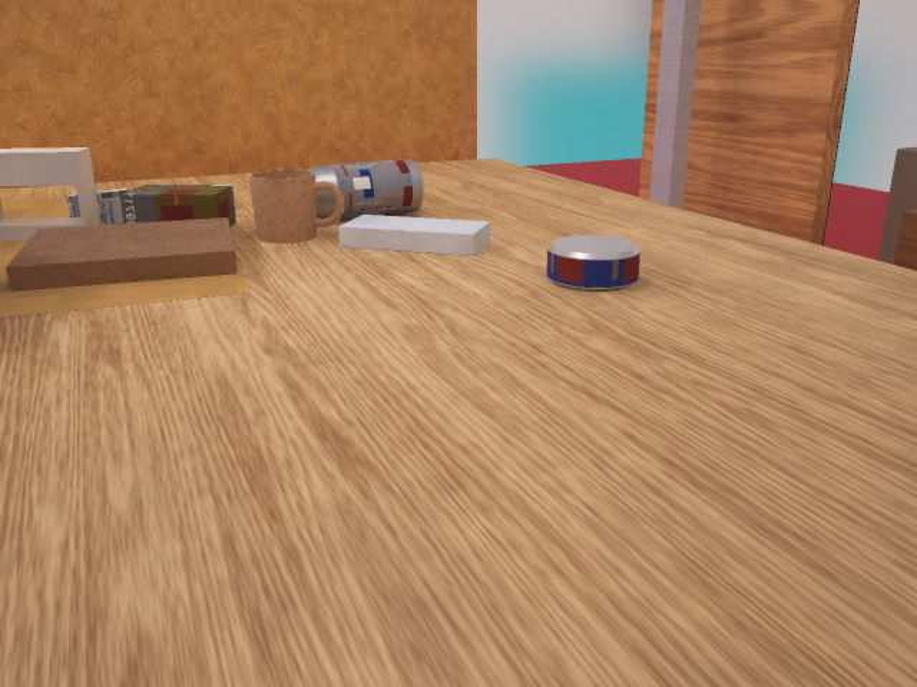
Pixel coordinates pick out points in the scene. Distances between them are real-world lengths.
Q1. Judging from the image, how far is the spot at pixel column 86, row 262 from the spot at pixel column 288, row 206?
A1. 23.0 centimeters

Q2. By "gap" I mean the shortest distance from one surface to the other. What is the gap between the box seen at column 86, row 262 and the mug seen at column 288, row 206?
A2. 2.8 centimeters

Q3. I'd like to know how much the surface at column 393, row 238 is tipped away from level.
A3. 90 degrees

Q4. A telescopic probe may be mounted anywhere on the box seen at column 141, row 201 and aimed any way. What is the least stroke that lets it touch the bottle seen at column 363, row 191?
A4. 4.1 centimeters

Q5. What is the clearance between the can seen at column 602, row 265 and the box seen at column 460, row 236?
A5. 10.3 centimeters

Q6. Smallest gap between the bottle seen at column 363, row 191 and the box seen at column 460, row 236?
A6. 6.8 centimeters

